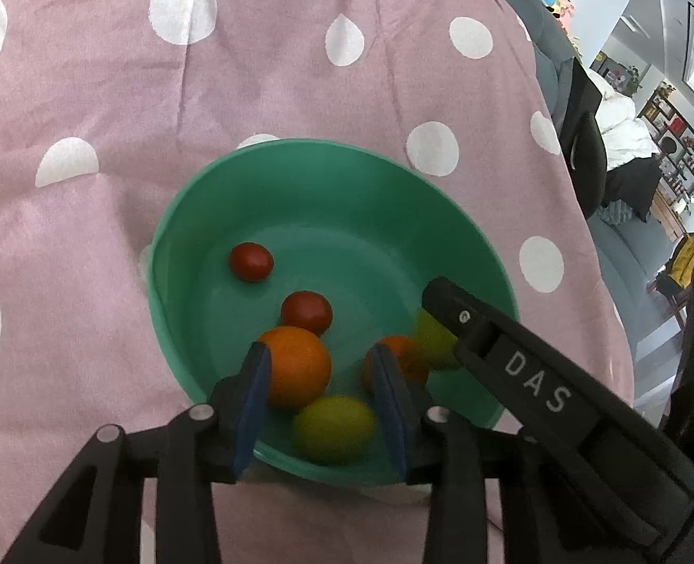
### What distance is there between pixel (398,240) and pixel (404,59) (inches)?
roughly 9.8 inches

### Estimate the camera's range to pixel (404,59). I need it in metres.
0.319 metres.

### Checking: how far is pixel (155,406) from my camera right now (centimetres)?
Maybe 13.1 centimetres.

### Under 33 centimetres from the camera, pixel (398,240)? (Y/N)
Y.

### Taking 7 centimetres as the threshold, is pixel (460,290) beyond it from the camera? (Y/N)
Y.

